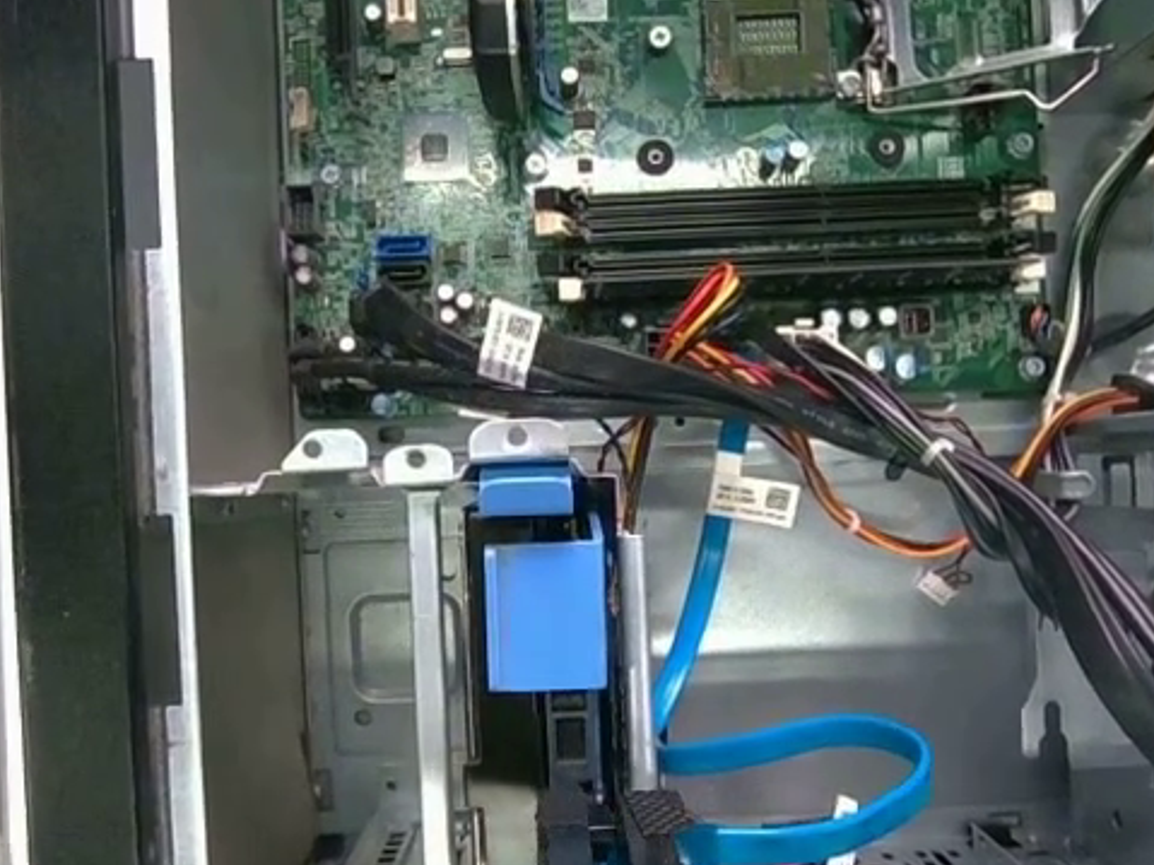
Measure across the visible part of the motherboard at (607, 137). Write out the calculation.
Real size: about 24.2 cm
Endpoints: (287, 137), (1039, 137)
Size in pixels = 1039 - 287 = 752 px
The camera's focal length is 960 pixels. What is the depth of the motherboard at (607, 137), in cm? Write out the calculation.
Depth = focal length * real size / size in pixels = 960 * 24.2 / 752 = 30.9 cm
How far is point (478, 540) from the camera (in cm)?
17.0
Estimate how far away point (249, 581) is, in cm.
25.9
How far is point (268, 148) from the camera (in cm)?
28.6
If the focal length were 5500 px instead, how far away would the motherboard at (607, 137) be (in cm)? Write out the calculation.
Depth = focal length * real size / size in pixels = 5500 * 24.2 / 752 = 177.0 cm
